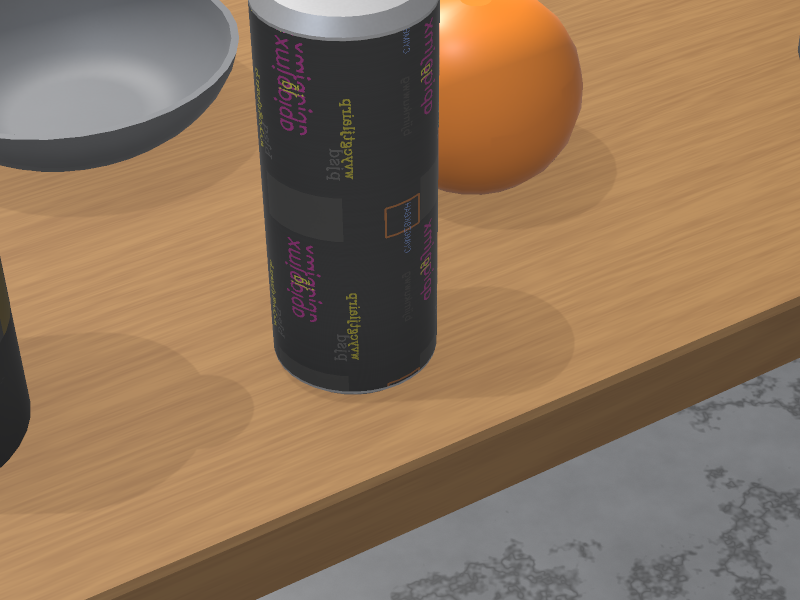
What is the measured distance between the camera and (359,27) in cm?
41.3

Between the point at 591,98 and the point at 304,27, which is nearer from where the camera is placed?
the point at 304,27

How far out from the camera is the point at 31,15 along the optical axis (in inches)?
25.61

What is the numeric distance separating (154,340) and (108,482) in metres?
0.07

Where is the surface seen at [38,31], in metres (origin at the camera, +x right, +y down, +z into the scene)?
(-0.150, -0.111, 0.651)

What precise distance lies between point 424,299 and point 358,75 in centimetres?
8.9

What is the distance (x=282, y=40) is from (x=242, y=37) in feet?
0.86

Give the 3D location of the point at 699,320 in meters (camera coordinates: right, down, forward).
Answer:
(0.100, 0.007, 0.525)

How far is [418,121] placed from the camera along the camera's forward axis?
440 millimetres

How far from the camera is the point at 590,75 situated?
649 mm

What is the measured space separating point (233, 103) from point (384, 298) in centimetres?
19.2

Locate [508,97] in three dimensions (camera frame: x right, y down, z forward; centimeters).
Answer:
(3.7, -6.9, 53.5)

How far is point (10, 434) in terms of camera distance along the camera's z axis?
473 millimetres

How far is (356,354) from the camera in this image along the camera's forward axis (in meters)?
0.48

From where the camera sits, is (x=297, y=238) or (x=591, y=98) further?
(x=591, y=98)

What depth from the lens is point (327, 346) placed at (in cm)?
48.1

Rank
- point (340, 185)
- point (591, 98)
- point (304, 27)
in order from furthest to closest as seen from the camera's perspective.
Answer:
point (591, 98), point (340, 185), point (304, 27)

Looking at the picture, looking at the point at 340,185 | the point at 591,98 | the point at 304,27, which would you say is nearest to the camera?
the point at 304,27

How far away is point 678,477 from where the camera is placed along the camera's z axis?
1.42 meters

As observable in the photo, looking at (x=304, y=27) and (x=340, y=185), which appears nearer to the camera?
(x=304, y=27)

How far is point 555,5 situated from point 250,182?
18.5cm

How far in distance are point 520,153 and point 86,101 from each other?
189 millimetres

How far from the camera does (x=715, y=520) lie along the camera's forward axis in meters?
1.38
